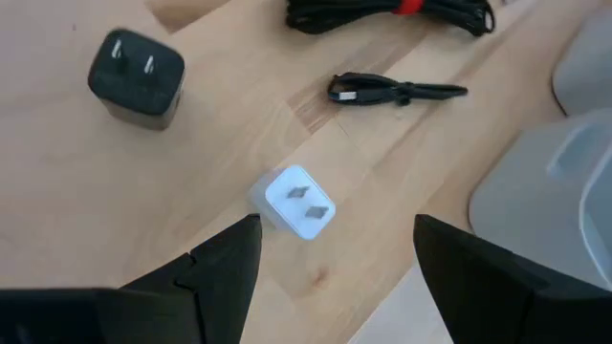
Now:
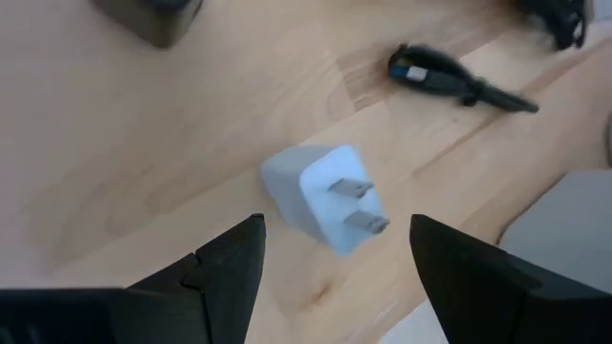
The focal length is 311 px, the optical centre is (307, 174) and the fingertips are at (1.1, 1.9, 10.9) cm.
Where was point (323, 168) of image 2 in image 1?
[281, 183]
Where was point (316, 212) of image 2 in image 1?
[282, 213]
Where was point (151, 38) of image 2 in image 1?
[151, 127]
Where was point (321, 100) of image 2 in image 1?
[282, 134]
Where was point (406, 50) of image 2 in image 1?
[339, 78]
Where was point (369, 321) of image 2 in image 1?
[366, 293]
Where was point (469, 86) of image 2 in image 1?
[399, 90]
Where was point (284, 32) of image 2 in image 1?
[243, 93]
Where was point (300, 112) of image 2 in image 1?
[268, 146]
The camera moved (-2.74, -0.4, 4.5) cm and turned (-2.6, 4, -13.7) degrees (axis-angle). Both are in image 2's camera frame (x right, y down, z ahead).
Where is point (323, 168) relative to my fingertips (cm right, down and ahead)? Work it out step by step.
In image 1: (281, 183)
Lens distortion: small
With the camera's turn undone = (281, 183) rotated by (2.6, -4, 13.7) degrees = (259, 160)
Disparity in x = 259 − 323 = -64 px
Pixels from centre = 259 − 307 = -48 px
Depth = (focal length × move right − pixels from centre × move ahead) ÷ disparity = (311 × (-2.74) − (-48) × 4.5) ÷ (-64) = (-852.14 − (-216)) ÷ (-64) = -636.14 ÷ (-64) = 9.9 cm
Right of the camera = (x − centre x) × depth ÷ focal length = (323 − 307) × 9.9 ÷ 311 = 0.5 cm
Down from the camera = (y − centre y) × depth ÷ focal length = (168 − 174) × 9.9 ÷ 311 = -0.2 cm
Offset = (right, down, depth) − fingertips = (0.5, -0.2, 9.9) − (1.1, 1.9, 10.9) = (-0.6, -2.1, -1.0) cm
Would closing now pinch that exact spot? no
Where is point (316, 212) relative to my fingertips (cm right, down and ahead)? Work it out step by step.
In image 1: (282, 213)
Lens distortion: small
With the camera's turn undone = (282, 213) rotated by (2.6, -4, 13.7) degrees = (253, 190)
Disparity in x = 253 − 316 = -63 px
Pixels from centre = 253 − 307 = -54 px
Depth = (focal length × move right − pixels from centre × move ahead) ÷ disparity = (311 × (-2.74) − (-54) × 4.5) ÷ (-63) = (-852.14 − (-243)) ÷ (-63) = -609.14 ÷ (-63) = 9.7 cm
Right of the camera = (x − centre x) × depth ÷ focal length = (316 − 307) × 9.7 ÷ 311 = 0.3 cm
Down from the camera = (y − centre y) × depth ÷ focal length = (212 − 174) × 9.7 ÷ 311 = 1.2 cm
Offset = (right, down, depth) − fingertips = (0.3, 1.2, 9.7) − (1.1, 1.9, 10.9) = (-0.8, -0.7, -1.2) cm
Would closing now pinch that exact spot? maybe
